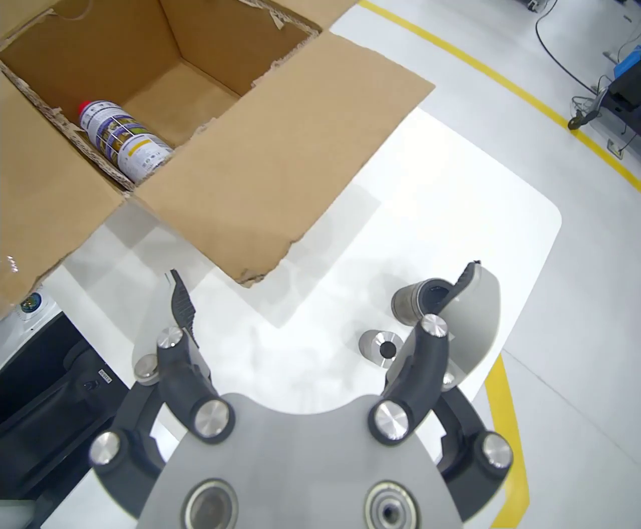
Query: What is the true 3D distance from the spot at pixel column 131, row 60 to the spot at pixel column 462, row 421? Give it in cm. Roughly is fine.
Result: ~55cm.
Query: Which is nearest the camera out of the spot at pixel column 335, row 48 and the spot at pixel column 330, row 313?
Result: The spot at pixel column 335, row 48.
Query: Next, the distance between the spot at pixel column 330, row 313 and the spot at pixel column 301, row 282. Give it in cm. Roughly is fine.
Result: ~5cm.
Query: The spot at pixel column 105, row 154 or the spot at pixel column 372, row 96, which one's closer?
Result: The spot at pixel column 372, row 96.
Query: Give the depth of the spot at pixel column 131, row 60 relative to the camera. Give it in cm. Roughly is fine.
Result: ~34cm.
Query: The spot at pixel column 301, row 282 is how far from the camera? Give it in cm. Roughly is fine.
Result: ~32cm.
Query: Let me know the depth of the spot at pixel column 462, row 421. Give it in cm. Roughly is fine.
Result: ~7cm.
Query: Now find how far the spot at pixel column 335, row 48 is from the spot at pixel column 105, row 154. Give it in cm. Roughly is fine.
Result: ~31cm.
